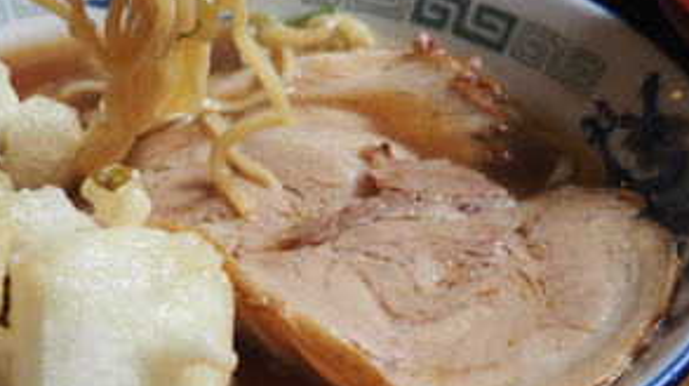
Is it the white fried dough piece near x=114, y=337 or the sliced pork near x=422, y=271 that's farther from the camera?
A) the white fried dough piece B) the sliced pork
B
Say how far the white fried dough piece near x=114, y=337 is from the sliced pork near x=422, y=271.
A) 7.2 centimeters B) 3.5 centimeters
A
